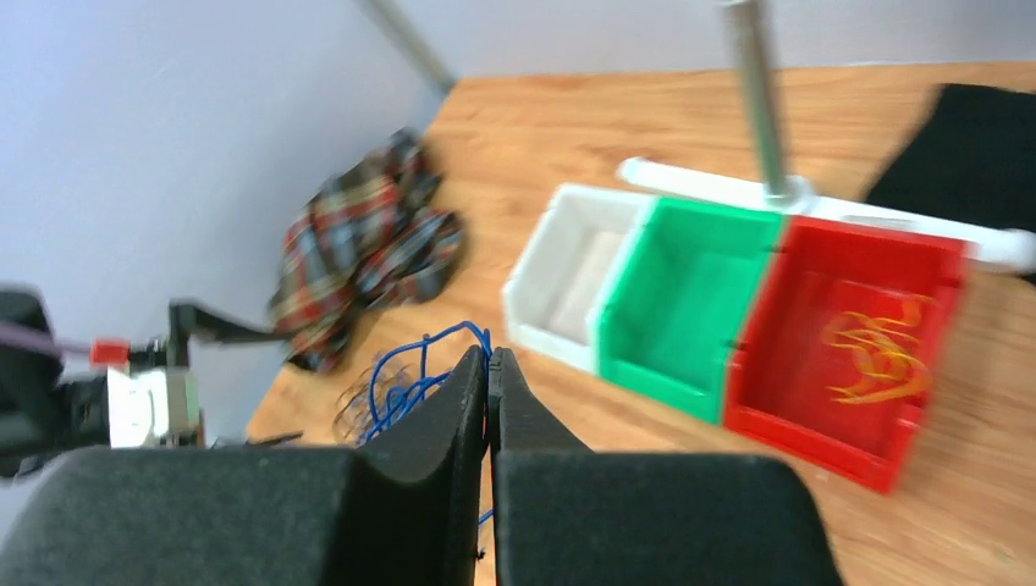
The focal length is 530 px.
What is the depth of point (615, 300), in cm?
48.1
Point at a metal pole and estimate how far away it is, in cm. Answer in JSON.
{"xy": [745, 25], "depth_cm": 33.7}
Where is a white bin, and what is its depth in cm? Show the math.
Pixel: (555, 293)
Endpoints: (541, 354), (599, 189)
Size in pixels = sqrt((599 - 541)^2 + (354 - 189)^2) = 175 px
True size: about 18.4 cm
Distance from the camera = focal length * true size / size in pixels = 530 * 18.4 / 175 = 55.7 cm
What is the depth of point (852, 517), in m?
0.39
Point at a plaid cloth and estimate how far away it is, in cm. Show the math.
Pixel: (372, 247)
Endpoints: (270, 317), (427, 206)
Size in pixels = sqrt((427 - 270)^2 + (317 - 206)^2) = 192 px
True size: about 26.6 cm
Distance from the camera = focal length * true size / size in pixels = 530 * 26.6 / 192 = 73.4 cm
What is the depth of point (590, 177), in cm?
67.7
